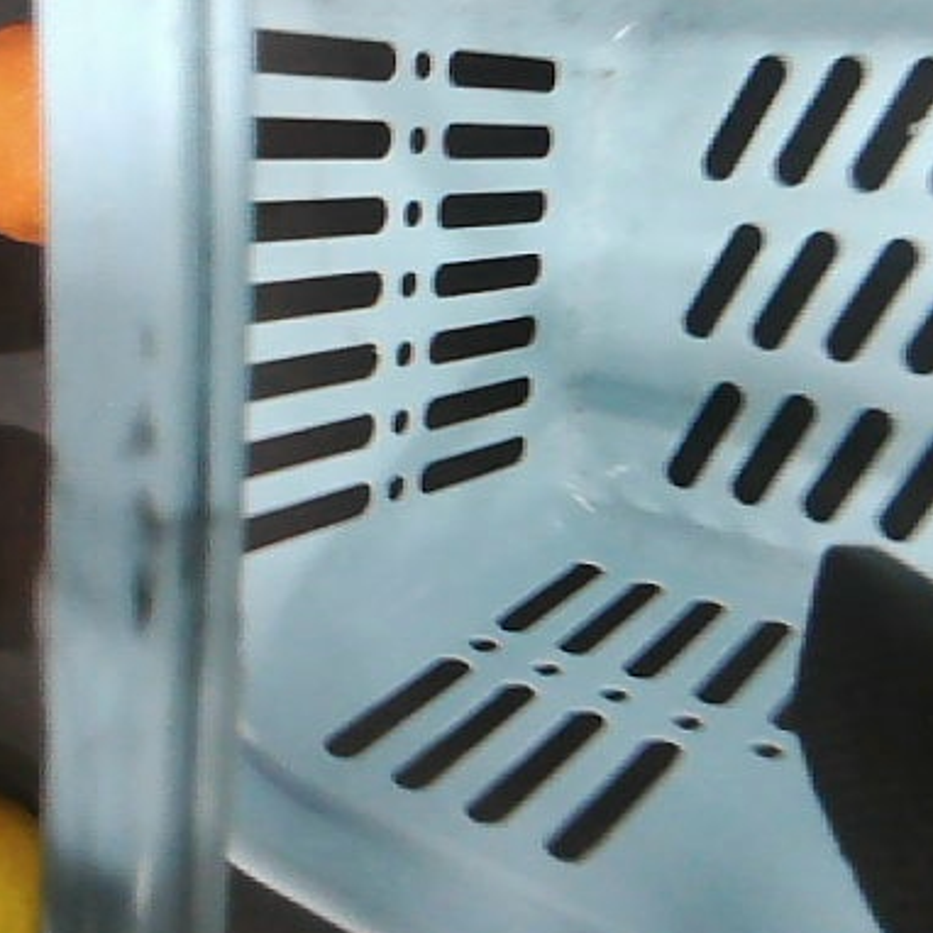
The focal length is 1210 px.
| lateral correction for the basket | right |
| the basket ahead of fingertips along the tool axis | 19.0 cm |
